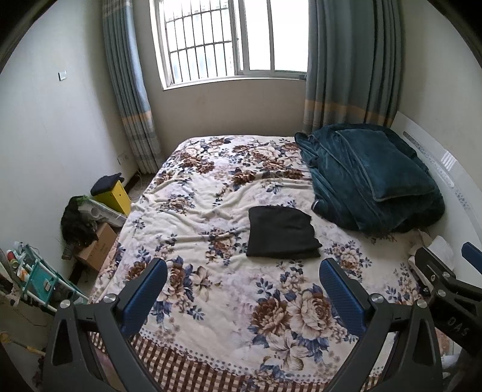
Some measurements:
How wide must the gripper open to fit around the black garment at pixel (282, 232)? Roughly 0.288 metres.
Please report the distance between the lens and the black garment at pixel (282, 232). Around 0.763 metres.
